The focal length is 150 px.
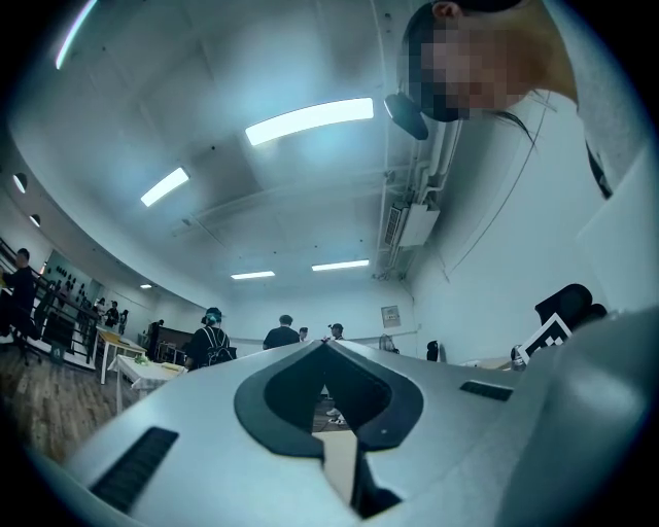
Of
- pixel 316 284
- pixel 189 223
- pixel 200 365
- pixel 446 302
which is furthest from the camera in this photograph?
pixel 316 284

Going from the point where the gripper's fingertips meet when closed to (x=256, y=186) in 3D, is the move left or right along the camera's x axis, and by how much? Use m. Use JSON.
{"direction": "left", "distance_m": 1.272}

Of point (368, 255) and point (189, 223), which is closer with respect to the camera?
point (189, 223)

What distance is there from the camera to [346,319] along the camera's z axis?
13.755ft

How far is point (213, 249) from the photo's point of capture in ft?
11.945

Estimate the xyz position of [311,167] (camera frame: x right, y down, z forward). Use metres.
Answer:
(-0.268, -1.522, 2.221)

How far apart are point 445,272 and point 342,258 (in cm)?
248.2

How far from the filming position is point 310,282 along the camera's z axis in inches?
196.64

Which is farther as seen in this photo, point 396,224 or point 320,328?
point 320,328

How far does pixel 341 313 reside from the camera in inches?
169.14

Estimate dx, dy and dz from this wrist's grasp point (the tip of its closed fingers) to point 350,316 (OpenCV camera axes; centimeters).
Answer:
(62.0, 146.5, 410.2)

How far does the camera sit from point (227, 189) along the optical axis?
2.411m

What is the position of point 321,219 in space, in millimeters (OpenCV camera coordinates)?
(-134, -880, 3073)

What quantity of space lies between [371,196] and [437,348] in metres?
3.178

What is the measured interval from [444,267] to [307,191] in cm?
281.6

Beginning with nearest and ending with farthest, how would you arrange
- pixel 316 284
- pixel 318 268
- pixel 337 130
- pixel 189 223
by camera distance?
pixel 337 130 → pixel 189 223 → pixel 318 268 → pixel 316 284

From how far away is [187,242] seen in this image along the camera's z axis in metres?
3.294

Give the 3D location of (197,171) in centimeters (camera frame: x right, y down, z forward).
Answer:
(-231.3, -162.0, 200.2)

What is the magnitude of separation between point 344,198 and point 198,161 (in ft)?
8.555

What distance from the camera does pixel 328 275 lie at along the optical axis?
4822 mm

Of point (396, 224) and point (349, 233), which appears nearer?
point (396, 224)

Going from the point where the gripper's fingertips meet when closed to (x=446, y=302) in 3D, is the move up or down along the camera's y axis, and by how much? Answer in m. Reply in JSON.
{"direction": "down", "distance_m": 0.675}

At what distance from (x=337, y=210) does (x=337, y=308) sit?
278.0 centimetres

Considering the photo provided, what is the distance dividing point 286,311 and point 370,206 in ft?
12.360

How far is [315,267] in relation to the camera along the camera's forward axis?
3.374 metres

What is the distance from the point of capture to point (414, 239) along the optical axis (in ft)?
8.645

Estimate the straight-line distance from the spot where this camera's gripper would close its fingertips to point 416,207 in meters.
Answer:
2.484
